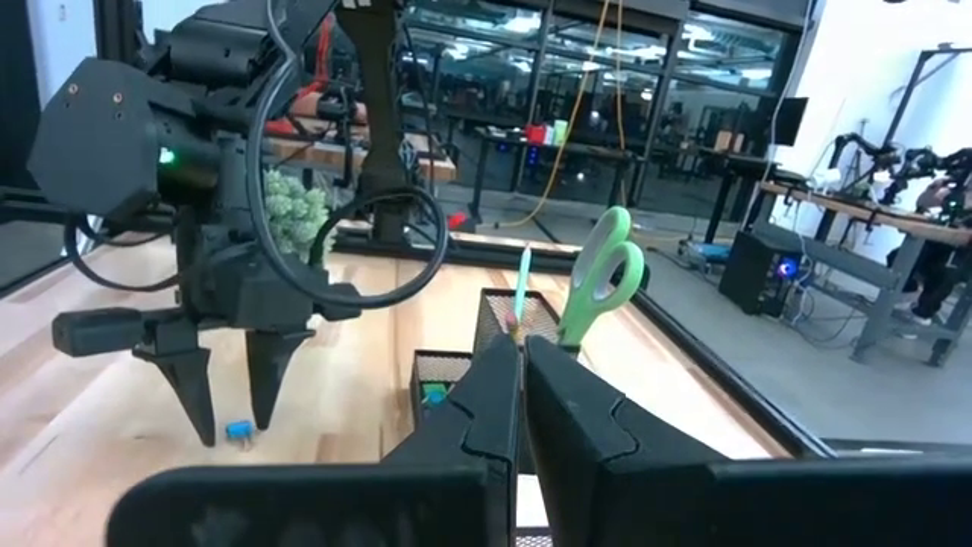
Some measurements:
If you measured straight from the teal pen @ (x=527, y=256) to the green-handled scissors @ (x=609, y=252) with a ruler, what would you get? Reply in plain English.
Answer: It comes to 11.0 cm.
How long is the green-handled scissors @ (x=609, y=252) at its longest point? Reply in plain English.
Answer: I make the green-handled scissors @ (x=609, y=252) about 8.7 cm.
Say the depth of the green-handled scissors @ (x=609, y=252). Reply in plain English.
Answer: Depth: 30.9 cm.
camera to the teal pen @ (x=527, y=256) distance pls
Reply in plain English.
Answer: Its depth is about 41.1 cm.
